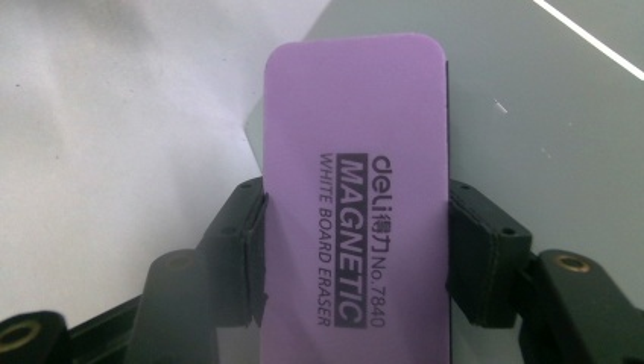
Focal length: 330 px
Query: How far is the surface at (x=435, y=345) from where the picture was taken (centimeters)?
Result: approx. 7.4 cm
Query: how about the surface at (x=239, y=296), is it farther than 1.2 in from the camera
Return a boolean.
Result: true
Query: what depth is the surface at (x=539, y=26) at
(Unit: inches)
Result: approx. 3.9 in
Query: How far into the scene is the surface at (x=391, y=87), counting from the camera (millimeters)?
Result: approx. 79 mm
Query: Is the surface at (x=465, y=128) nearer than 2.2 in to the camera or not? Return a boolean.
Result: false
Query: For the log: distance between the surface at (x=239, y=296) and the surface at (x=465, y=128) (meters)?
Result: approx. 0.090 m
